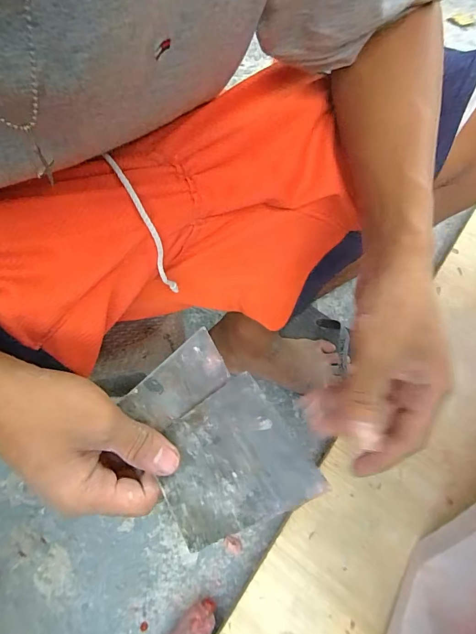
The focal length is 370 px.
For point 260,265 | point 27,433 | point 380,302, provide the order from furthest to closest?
point 260,265 → point 380,302 → point 27,433

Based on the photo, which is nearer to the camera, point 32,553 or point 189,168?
point 189,168

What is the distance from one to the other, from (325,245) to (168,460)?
26.1cm

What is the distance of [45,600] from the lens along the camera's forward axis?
18.17 inches

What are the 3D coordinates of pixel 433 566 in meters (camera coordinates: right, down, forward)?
(0.217, 0.278, 0.410)

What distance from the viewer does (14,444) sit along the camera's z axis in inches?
8.24

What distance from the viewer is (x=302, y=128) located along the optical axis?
1.085 feet

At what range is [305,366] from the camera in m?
0.550

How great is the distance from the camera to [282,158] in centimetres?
32.5

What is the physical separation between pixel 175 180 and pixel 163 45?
0.107 meters

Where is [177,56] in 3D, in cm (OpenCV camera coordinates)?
(-3.7, -16.1, 22.8)

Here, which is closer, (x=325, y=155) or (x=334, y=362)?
(x=325, y=155)

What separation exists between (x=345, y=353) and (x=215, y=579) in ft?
1.132

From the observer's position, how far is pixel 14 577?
0.469 metres

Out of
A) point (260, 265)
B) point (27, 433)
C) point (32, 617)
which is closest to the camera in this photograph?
point (27, 433)

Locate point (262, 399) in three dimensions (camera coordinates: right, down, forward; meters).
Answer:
(0.019, 0.065, 0.289)

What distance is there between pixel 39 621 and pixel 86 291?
0.443 metres

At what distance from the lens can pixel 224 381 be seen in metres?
0.305

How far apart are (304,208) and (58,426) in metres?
0.264

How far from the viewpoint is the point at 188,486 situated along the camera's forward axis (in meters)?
0.244

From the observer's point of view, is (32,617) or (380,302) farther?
(32,617)

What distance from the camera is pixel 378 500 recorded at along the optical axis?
48.6 centimetres

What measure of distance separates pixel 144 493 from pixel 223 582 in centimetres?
33.1
